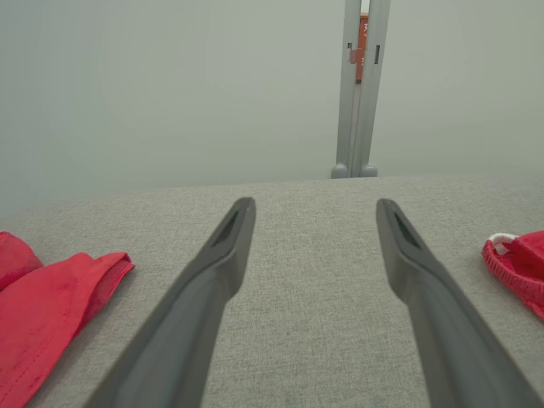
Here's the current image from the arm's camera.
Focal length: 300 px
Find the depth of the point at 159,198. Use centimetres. 37.5 centimetres
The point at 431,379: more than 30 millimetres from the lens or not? yes
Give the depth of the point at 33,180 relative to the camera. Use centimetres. 70.6 centimetres
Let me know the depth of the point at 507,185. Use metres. 0.352 metres
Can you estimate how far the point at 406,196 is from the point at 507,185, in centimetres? 14.5 centimetres
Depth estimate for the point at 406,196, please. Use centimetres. 33.9 centimetres
